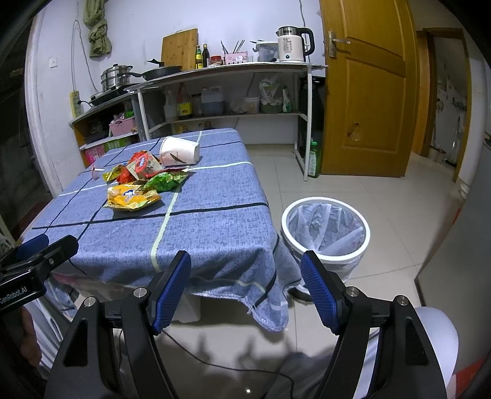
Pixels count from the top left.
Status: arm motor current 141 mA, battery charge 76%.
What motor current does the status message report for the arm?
The reported arm motor current is 141 mA.
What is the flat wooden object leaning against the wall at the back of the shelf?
A cutting board
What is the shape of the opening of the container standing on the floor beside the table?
Round
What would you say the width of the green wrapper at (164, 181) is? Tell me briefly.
The green wrapper at (164, 181) measures 1.4 inches across.
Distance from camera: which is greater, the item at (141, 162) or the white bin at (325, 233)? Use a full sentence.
As for the item at (141, 162) and the white bin at (325, 233), the farther away is the white bin.
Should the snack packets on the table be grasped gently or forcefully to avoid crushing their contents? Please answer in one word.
Gently
